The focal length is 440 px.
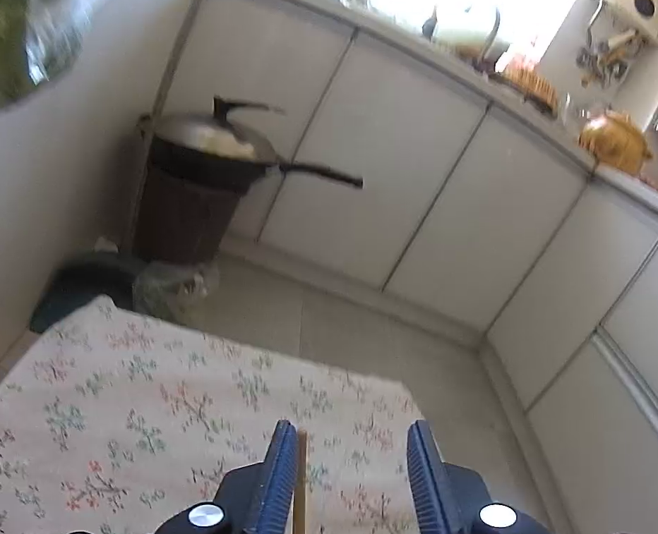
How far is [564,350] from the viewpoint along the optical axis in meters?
1.019

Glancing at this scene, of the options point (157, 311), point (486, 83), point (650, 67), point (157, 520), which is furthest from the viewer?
point (650, 67)

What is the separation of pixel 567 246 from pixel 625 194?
249mm

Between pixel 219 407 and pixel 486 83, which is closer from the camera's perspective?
pixel 219 407

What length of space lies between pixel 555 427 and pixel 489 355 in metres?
0.436

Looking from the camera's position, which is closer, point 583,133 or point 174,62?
point 174,62

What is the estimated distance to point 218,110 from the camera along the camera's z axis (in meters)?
0.905

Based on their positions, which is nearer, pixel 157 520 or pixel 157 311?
pixel 157 520

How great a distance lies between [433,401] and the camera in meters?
1.104

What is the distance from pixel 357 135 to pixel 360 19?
316 mm

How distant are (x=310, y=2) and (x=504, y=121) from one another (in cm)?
60.2

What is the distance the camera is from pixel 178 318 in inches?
31.96

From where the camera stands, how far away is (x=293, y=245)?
1.269 metres

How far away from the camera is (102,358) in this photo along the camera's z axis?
417 mm

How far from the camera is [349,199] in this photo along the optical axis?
1.199 metres

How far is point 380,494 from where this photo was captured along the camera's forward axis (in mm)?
416

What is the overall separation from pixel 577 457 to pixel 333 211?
35.72 inches

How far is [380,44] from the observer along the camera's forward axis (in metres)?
1.007

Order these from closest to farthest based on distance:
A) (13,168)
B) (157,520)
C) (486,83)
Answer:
(157,520) → (13,168) → (486,83)

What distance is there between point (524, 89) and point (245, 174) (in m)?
0.919

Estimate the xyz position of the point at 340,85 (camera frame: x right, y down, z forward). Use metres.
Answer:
(0.024, -0.471, 1.052)

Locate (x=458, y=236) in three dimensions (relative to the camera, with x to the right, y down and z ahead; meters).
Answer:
(0.381, -0.096, 1.251)

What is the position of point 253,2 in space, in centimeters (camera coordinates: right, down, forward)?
(-19.7, -67.5, 94.3)
